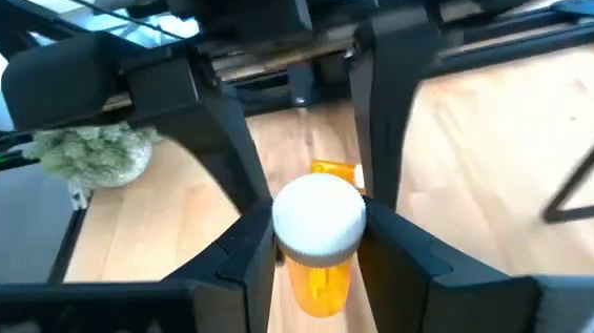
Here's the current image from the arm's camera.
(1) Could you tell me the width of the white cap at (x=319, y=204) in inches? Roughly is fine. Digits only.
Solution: 1
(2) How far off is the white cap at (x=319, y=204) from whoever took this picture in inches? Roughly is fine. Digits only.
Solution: 4
